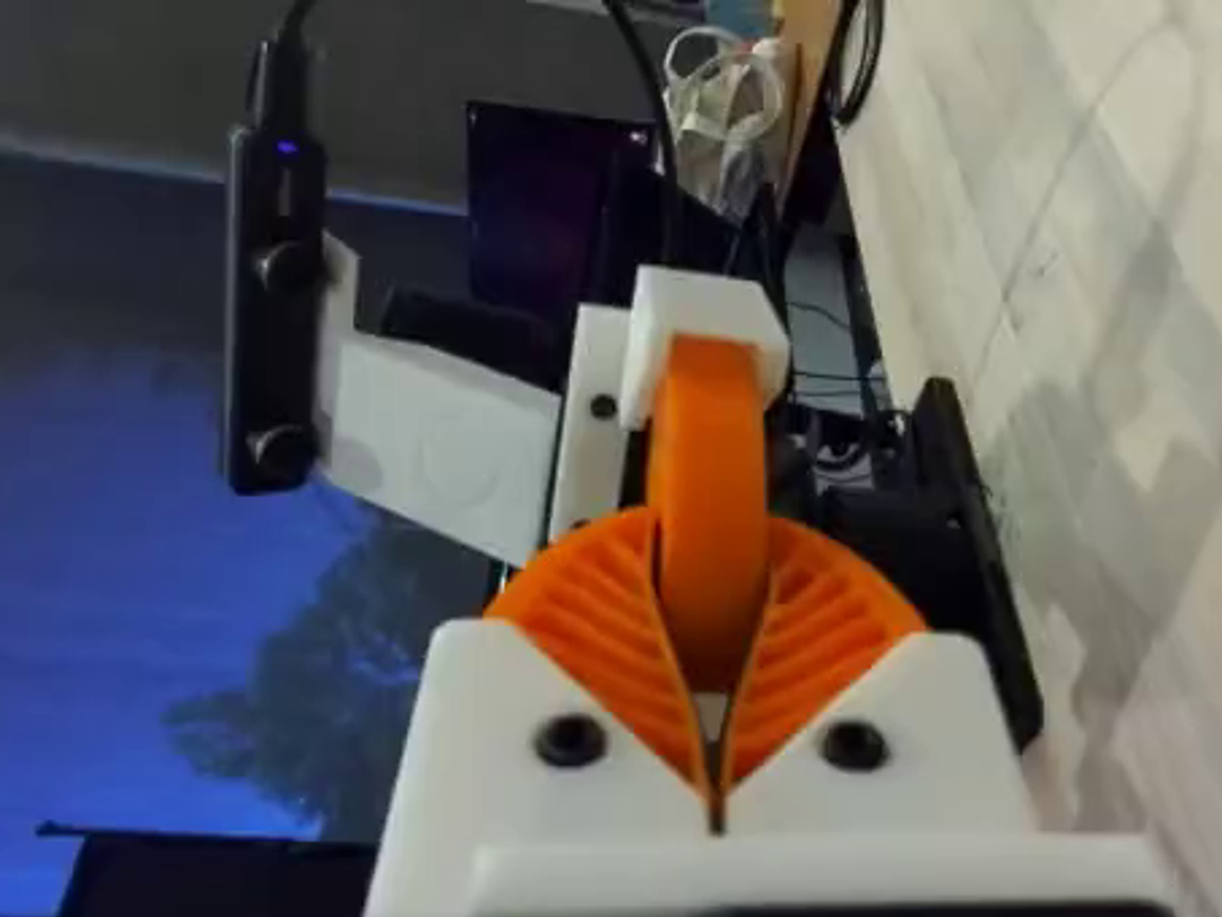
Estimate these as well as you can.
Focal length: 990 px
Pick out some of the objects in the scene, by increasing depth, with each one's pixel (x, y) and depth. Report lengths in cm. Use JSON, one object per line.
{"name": "white cable", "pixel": [732, 49], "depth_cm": 145.8}
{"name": "black monitor", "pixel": [540, 182], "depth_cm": 180.9}

